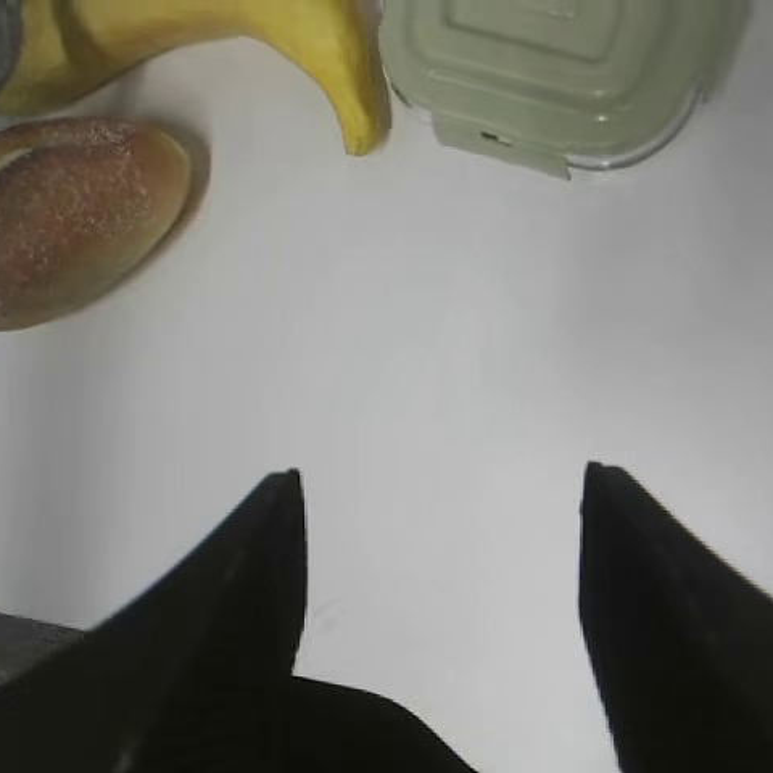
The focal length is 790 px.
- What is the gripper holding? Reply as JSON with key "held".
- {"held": null}
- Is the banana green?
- No, the banana is yellow.
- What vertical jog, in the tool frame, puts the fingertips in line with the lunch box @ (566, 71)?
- 53 mm up
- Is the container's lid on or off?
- The container's lid is on.
